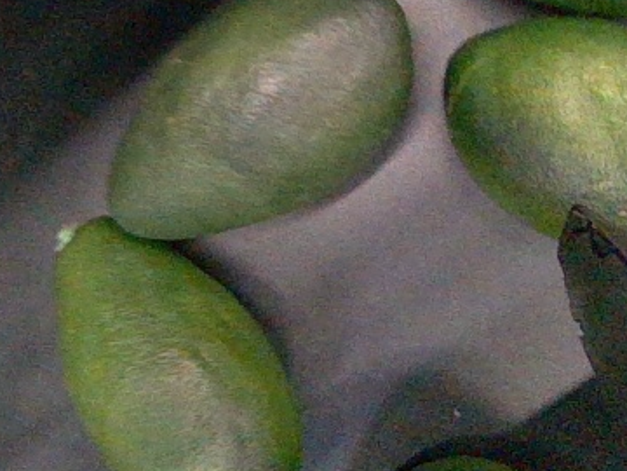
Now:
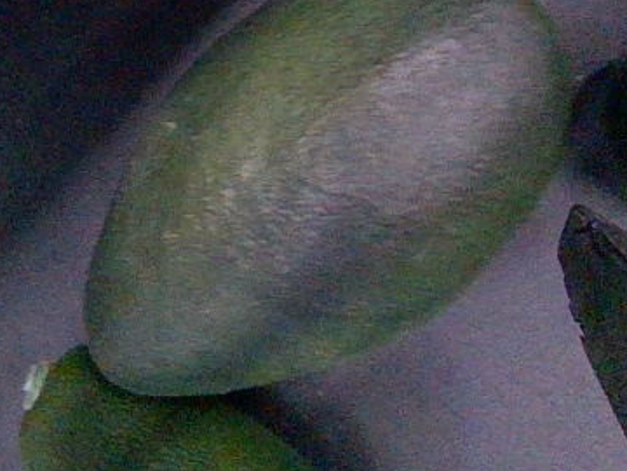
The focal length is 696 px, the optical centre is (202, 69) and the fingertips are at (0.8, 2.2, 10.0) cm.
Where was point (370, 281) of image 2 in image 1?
[282, 152]
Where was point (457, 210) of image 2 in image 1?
[333, 113]
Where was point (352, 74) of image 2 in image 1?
[283, 32]
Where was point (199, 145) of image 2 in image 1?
[192, 68]
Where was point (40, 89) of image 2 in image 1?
[88, 47]
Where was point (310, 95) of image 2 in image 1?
[258, 41]
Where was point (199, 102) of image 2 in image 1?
[195, 46]
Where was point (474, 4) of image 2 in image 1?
[358, 1]
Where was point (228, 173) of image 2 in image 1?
[208, 84]
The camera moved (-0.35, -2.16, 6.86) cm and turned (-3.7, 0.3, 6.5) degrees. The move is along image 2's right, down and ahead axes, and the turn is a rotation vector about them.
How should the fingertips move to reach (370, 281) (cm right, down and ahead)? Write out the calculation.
Same point in image 1: (282, 152)
Lens distortion: small
Corrected for the turn = (282, 152) rotated by (3.7, -0.3, -6.5) degrees = (284, 97)
Parallax in y = 97 - 281 = -184 px
Pixels from centre = 97 - 69 = 28 px
Depth = (focal length * move down - pixels from centre * move ahead) / parallax = (696 * (-2.16) - 28 * 6.86) / (-184) = (-1503.36 - 192.08) / (-184) = -1695.44 / (-184) = 9.2 cm
Right of the camera = (x - centre x) * depth / focal length = (370 - 202) * 9.2 / 696 = 2.2 cm
Down from the camera = (y - centre y) * depth / focal length = (281 - 69) * 9.2 / 696 = 2.8 cm
Offset = (right, down, depth) - fingertips = (2.2, 2.8, 9.2) - (0.8, 2.2, 10.0) = (1.4, 0.6, -0.8) cm
Would closing now pinch that exact spot? yes
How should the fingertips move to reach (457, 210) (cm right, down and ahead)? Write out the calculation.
Same point in image 1: (333, 113)
Lens distortion: small
Corrected for the turn = (333, 113) rotated by (3.7, -0.3, -6.5) degrees = (331, 53)
Parallax in y = 53 - 210 = -157 px
Pixels from centre = 53 - 69 = -16 px
Depth = (focal length * move down - pixels from centre * move ahead) / parallax = (696 * (-2.16) - (-16) * 6.86) / (-157) = (-1503.36 - (-109.76)) / (-157) = -1393.6 / (-157) = 8.9 cm
Right of the camera = (x - centre x) * depth / focal length = (457 - 202) * 8.9 / 696 = 3.3 cm
Down from the camera = (y - centre y) * depth / focal length = (210 - 69) * 8.9 / 696 = 1.8 cm
Offset = (right, down, depth) - fingertips = (3.3, 1.8, 8.9) - (0.8, 2.2, 10.0) = (2.5, -0.4, -1.1) cm
Would closing now pinch that exact spot? maybe
